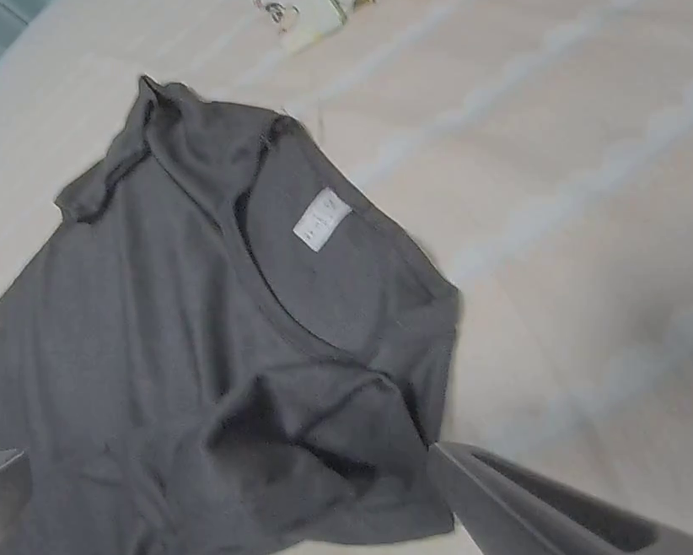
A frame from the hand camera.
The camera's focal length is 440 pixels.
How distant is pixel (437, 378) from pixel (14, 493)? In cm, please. 15.7
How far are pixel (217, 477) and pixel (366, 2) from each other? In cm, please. 32.3
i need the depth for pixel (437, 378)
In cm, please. 18.6
